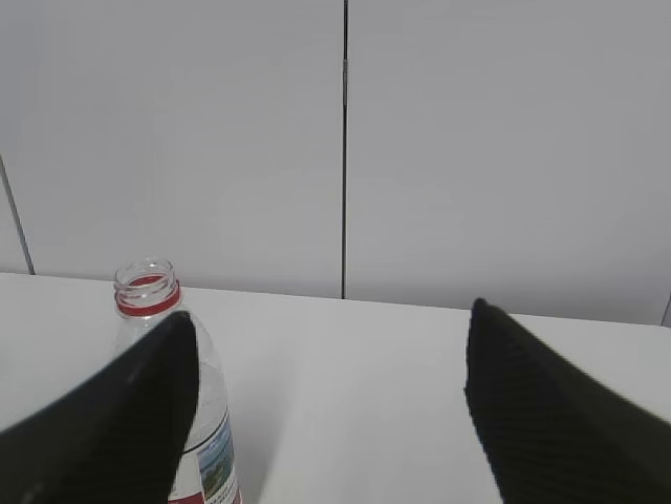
Query: Compute the left/right, up/down and forward/back components of the move to the bottle @ (x=211, y=395), in the hand frame. I need it in millimeters.
Result: Left by 67 mm, down by 131 mm and forward by 130 mm
